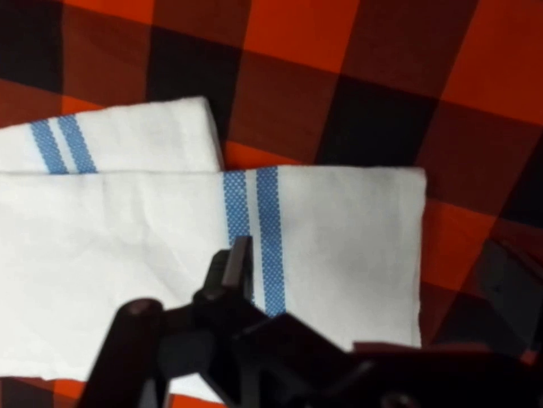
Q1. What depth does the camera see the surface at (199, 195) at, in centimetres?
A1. The surface at (199, 195) sits about 19.3 cm away.

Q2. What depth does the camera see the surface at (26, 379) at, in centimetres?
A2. The surface at (26, 379) sits about 28.6 cm away.

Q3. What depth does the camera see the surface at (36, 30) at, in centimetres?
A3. The surface at (36, 30) sits about 18.9 cm away.

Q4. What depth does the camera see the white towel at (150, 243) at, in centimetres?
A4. The white towel at (150, 243) sits about 20.8 cm away.

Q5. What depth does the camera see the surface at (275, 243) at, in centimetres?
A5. The surface at (275, 243) sits about 19.6 cm away.

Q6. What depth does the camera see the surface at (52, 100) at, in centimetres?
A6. The surface at (52, 100) sits about 20.1 cm away.

